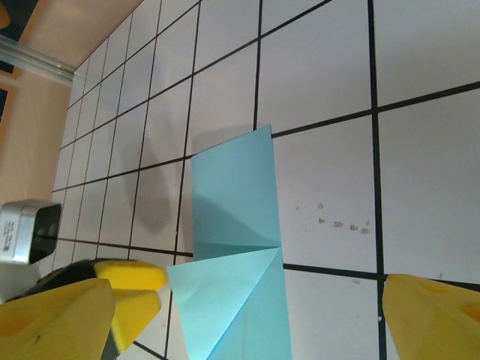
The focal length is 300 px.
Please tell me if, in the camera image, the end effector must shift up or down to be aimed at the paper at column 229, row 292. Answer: Down.
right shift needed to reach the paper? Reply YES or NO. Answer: NO.
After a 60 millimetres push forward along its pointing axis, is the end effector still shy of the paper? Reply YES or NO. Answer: YES.
